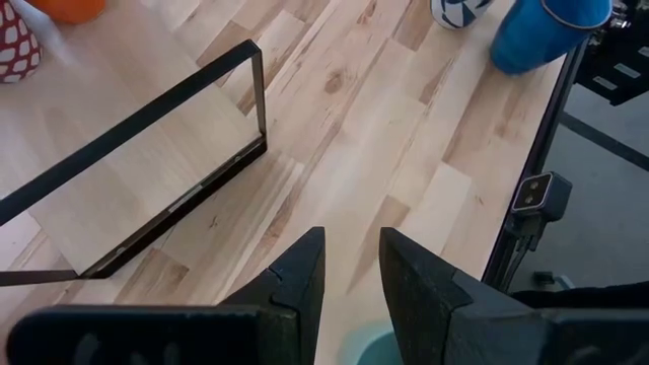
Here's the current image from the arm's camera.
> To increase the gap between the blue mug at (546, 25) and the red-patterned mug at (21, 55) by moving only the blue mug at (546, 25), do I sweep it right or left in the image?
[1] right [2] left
[1] right
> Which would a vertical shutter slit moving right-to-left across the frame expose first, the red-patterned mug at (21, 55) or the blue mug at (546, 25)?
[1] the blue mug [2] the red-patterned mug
[1] the blue mug
